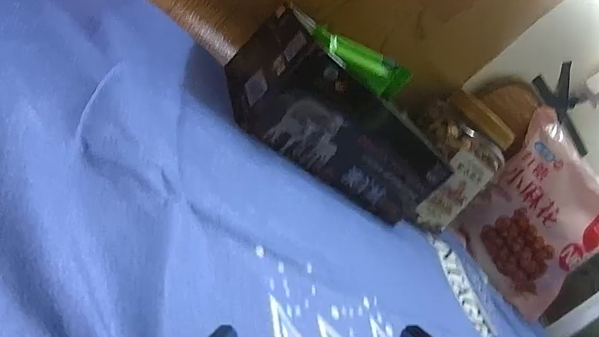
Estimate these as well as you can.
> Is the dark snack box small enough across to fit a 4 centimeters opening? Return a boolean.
false
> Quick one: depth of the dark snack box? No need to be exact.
approximately 30 centimeters
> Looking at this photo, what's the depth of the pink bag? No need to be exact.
approximately 52 centimeters
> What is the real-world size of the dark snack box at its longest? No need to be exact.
approximately 22 centimeters
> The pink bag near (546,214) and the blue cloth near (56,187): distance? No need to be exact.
approximately 55 centimeters
